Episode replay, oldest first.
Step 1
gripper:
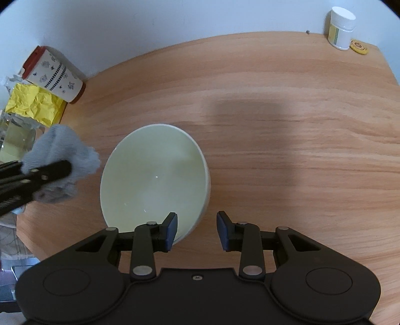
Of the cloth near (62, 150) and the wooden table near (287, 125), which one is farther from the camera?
The wooden table sits farther back.
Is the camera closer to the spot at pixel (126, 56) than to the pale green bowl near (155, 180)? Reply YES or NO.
NO
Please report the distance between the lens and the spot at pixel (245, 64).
Its depth is about 233 millimeters.
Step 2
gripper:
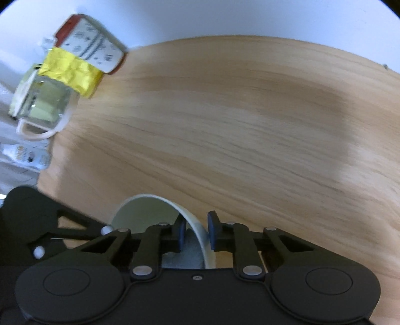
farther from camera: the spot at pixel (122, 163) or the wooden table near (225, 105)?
The spot at pixel (122, 163) is further away.
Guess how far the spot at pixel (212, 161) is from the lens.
That's 199 millimeters.
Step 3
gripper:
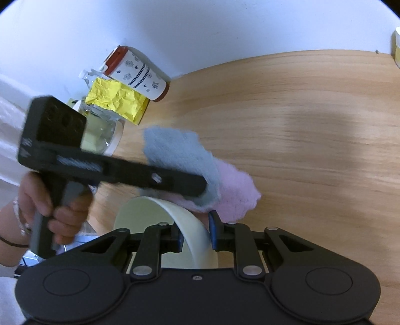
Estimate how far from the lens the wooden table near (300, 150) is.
Roughly 216 millimeters.
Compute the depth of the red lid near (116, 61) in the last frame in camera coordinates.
341 millimeters or so.
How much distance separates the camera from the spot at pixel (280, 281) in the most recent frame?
About 48 millimeters.
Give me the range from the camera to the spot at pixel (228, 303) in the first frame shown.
Close to 43 millimeters.
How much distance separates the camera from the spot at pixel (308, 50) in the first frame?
Somewhere near 201 millimeters.
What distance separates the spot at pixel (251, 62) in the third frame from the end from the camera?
Maybe 230 millimeters.
